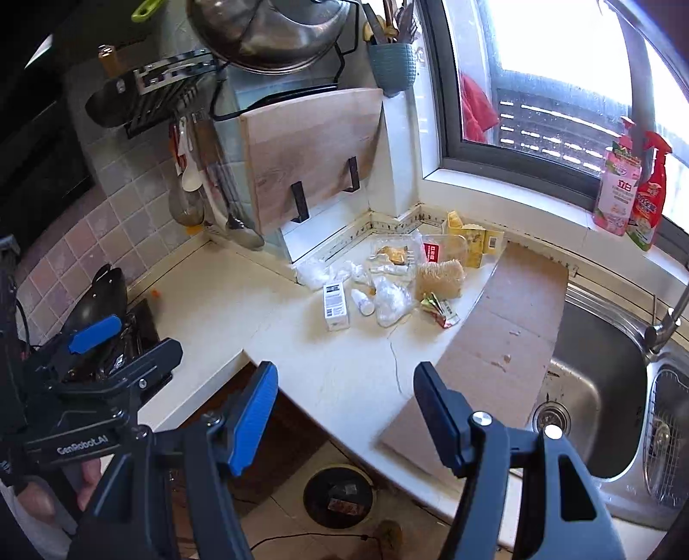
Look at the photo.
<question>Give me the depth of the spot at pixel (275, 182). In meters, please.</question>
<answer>0.374 m from the camera.</answer>
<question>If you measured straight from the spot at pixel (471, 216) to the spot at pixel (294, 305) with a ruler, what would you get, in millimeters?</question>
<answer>About 457 mm apart.</answer>
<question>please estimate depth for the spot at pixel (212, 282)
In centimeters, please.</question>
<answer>Around 63.2 cm.</answer>
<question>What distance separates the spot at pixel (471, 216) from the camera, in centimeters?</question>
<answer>It's roughly 56.5 cm from the lens.</answer>
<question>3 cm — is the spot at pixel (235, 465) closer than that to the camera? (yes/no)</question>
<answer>no</answer>
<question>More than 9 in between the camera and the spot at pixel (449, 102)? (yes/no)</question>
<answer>yes</answer>
